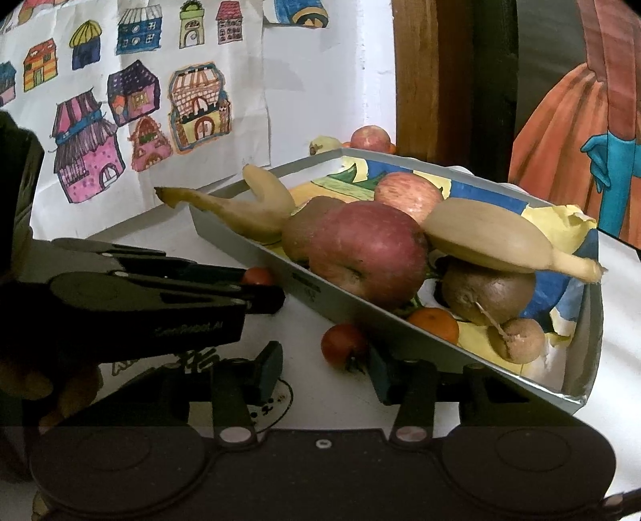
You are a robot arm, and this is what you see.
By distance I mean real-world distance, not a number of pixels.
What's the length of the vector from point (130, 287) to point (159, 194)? About 10.8 cm.
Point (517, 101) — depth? About 44.7 cm.
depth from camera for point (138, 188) Looks like 26.5 cm.
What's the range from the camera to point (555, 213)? That's 24.4 cm.
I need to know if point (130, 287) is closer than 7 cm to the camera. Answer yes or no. No.
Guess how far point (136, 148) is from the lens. It's roughly 24.6 cm from the lens.
